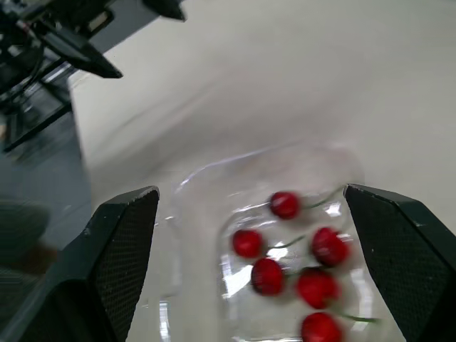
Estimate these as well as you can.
Query: How wide is the red cherry at pixel 266,277 from the gripper's point of view?
Options: 0.044 m | 0.026 m | 0.075 m
Result: 0.026 m
Query: Which is nearer to us in this shot, the green stem at pixel 322,202 or the red cherry at pixel 266,277?
Options: the green stem | the red cherry
Result: the red cherry
